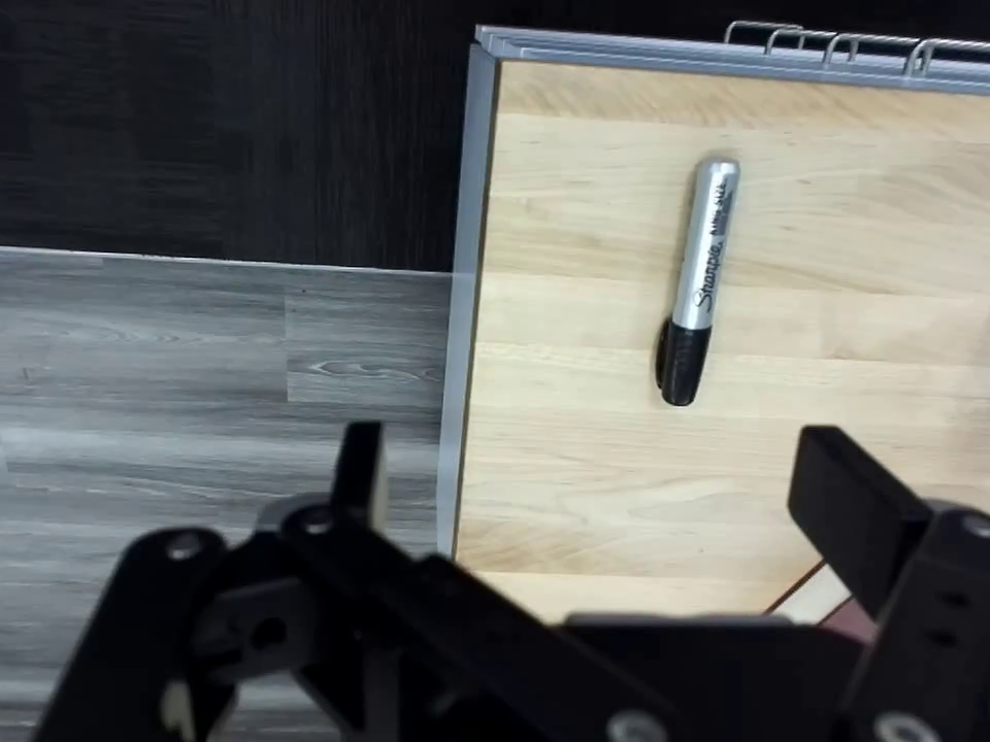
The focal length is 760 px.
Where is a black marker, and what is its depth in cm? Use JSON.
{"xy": [697, 283], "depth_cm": 40.4}
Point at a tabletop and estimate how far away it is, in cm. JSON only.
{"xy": [869, 339], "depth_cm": 44.4}
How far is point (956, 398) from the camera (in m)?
0.463
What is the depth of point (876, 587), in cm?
13.0
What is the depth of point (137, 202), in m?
1.231
